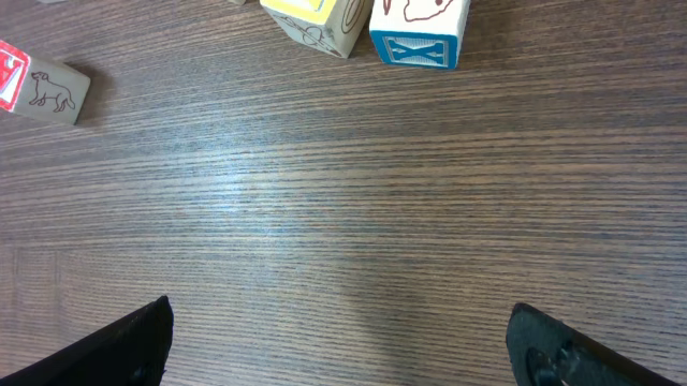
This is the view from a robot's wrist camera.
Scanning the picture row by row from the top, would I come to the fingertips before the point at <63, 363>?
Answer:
yes
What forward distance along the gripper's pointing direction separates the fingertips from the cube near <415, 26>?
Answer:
5.4 cm
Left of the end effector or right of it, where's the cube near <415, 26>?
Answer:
right
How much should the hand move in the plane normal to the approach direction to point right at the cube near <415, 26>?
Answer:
right: 2.5 cm, up: 7.3 cm
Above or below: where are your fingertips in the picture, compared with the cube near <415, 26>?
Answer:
below
